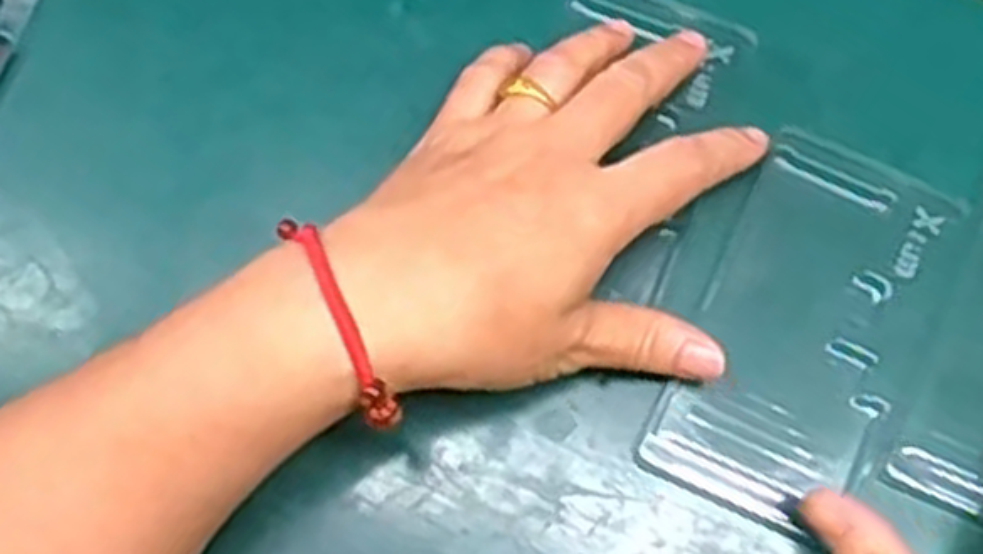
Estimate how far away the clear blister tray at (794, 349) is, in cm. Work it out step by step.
Edges: (884, 164), (731, 510)
Physical size ≈ 12.7 cm
Size in pixels = √((884 - 731)² + (510 - 164)²) = 378 px
Focal length ≈ 1260 px
Depth = focal length · physical size / size in pixels = 1260 · 12.7 / 378 = 42.3 cm
